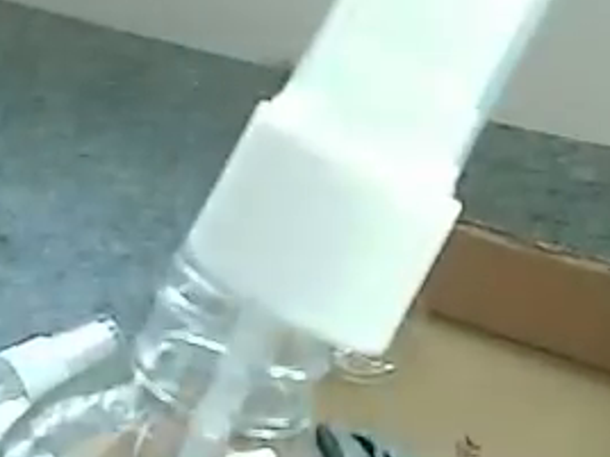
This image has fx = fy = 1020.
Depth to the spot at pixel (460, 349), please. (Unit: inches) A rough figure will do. 14 inches
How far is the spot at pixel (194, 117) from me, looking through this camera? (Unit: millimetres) 489 millimetres
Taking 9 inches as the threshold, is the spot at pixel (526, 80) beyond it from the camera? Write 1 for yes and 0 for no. 1
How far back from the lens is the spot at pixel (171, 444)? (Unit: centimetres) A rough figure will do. 10 centimetres
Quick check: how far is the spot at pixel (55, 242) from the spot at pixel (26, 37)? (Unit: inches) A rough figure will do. 8 inches
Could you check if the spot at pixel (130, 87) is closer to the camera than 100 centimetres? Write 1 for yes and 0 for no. 1
